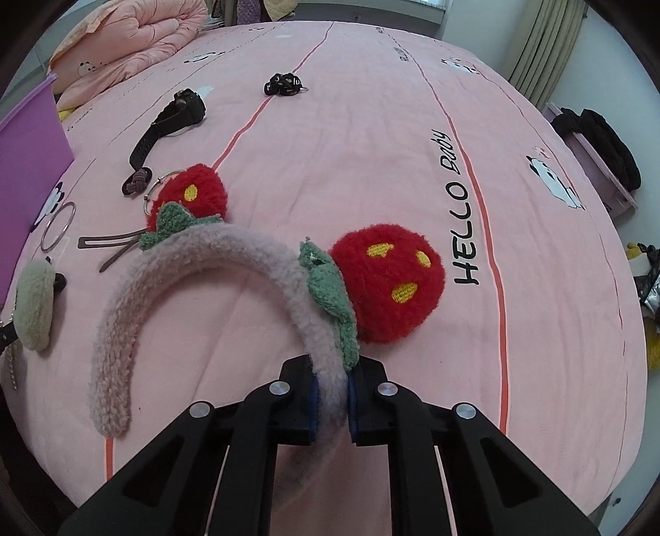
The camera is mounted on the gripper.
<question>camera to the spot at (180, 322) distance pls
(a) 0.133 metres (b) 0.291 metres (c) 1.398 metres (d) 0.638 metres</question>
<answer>a</answer>
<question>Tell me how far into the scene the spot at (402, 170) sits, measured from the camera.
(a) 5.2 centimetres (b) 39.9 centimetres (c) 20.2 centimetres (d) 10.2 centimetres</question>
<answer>c</answer>
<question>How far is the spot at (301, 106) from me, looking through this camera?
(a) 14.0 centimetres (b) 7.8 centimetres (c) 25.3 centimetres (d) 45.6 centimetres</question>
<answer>c</answer>
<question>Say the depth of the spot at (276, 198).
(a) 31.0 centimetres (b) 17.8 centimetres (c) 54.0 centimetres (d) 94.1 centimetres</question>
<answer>b</answer>
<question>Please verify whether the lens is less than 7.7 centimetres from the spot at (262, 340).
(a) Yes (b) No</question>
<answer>b</answer>
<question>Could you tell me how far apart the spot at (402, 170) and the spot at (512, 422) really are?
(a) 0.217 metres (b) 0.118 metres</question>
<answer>a</answer>
